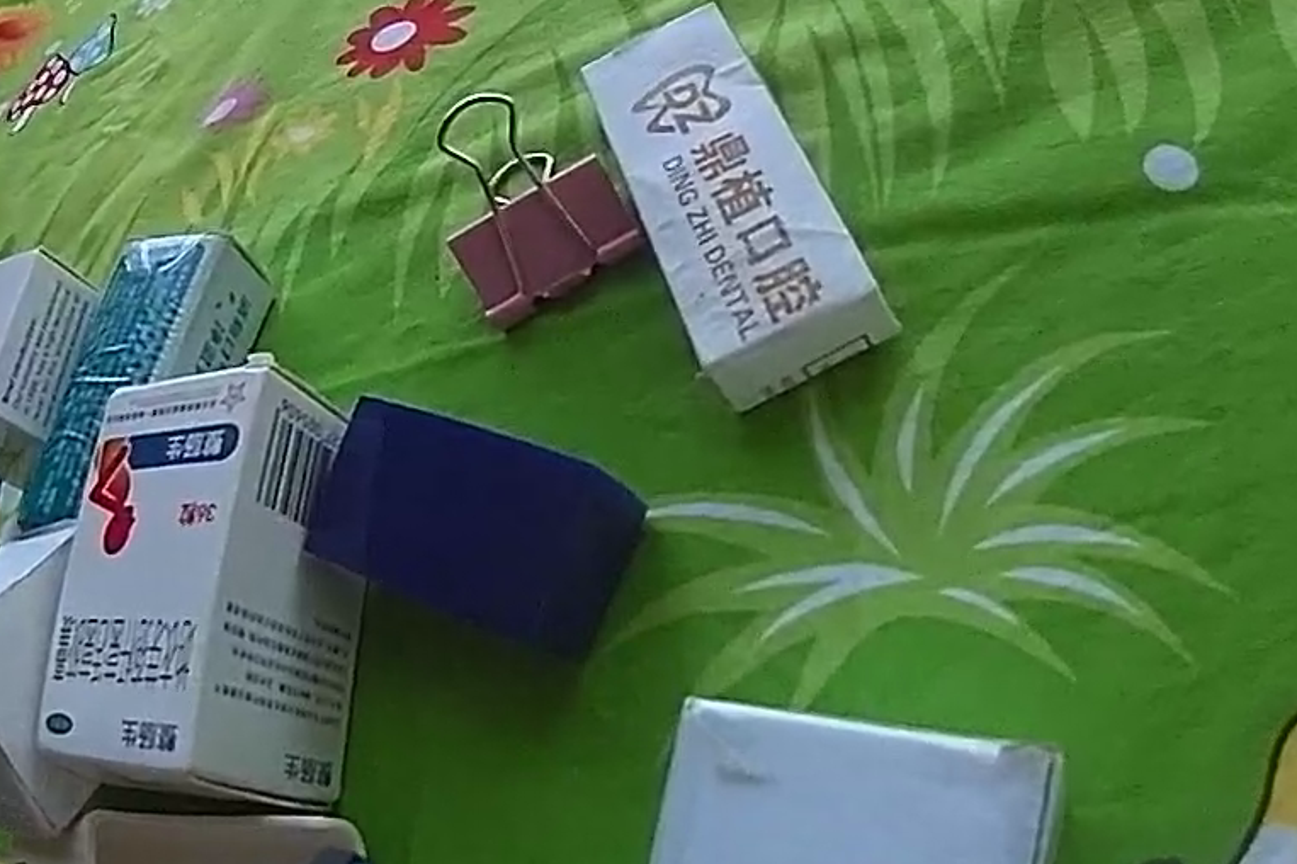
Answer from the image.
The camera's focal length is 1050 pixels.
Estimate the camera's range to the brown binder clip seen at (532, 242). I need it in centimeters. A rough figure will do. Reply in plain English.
The brown binder clip seen at (532, 242) has a depth from the camera of 18 cm.
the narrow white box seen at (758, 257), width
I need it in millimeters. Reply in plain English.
The narrow white box seen at (758, 257) is roughly 29 mm across.
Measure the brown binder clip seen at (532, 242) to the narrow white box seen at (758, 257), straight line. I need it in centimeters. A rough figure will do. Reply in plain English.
The actual distance between the brown binder clip seen at (532, 242) and the narrow white box seen at (758, 257) is close to 5 cm.
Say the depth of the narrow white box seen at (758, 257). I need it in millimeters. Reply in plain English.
The narrow white box seen at (758, 257) lies at roughly 160 mm from the camera.
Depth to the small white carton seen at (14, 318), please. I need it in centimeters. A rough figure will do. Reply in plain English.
The depth of the small white carton seen at (14, 318) is 18 cm.
